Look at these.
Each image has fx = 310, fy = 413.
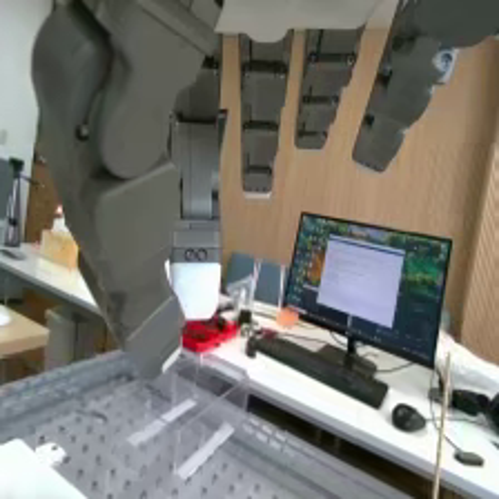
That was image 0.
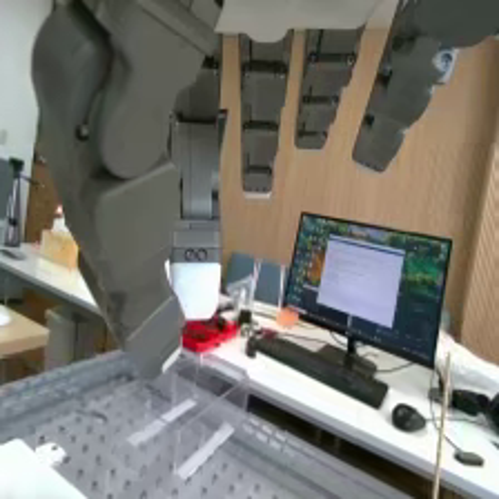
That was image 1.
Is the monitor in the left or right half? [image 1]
right
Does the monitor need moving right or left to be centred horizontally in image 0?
left
